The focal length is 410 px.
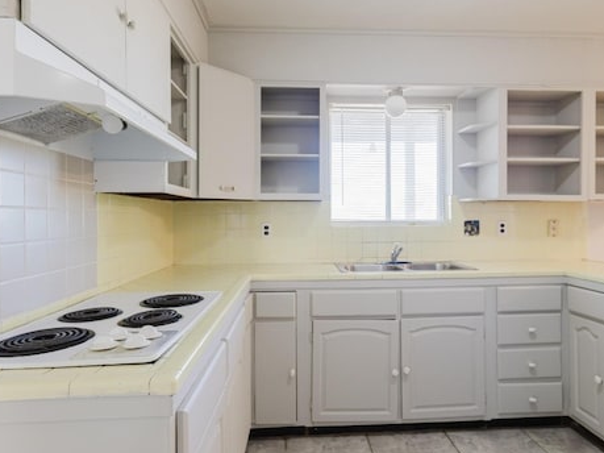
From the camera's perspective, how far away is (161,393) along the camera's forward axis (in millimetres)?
841

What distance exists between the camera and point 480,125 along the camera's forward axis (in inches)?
105

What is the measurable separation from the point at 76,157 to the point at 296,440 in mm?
1784

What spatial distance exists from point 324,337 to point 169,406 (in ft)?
4.93

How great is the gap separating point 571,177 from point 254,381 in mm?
2391

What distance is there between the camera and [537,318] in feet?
7.58

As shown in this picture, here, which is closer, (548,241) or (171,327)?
(171,327)

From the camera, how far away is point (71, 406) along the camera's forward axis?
838mm

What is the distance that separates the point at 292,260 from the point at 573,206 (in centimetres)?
205

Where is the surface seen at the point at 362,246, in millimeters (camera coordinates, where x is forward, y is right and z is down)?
(2866, 427, 140)

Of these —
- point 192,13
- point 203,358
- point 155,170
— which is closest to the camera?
point 203,358

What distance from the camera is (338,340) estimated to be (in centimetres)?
228

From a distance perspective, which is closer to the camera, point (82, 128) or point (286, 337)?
point (82, 128)

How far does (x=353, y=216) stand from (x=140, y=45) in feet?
6.03

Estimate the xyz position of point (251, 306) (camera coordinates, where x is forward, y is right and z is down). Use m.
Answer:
(2.24, -0.27, 0.43)

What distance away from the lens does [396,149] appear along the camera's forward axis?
116 inches

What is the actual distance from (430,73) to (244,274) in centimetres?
173

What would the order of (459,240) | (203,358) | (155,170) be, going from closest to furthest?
(203,358) < (155,170) < (459,240)

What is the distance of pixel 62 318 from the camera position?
1.34 m

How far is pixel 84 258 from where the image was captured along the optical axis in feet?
5.46

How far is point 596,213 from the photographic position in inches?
113

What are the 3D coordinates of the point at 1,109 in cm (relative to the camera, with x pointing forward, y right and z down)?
(106, -76, -30)

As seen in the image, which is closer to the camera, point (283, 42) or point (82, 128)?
point (82, 128)
